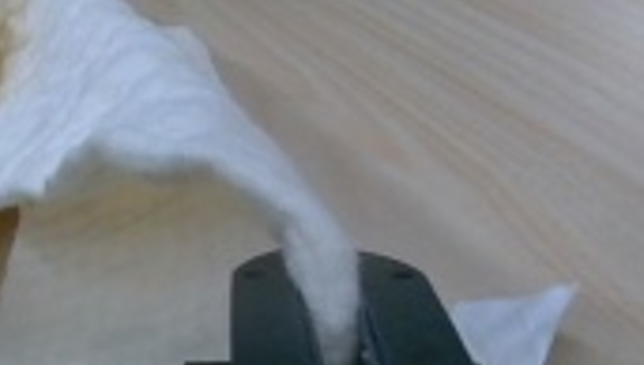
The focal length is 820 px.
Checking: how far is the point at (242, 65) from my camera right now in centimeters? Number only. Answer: 25.4
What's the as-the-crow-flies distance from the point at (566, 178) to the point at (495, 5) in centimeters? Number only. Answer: 7.7
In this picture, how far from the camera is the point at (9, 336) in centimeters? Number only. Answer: 18.3
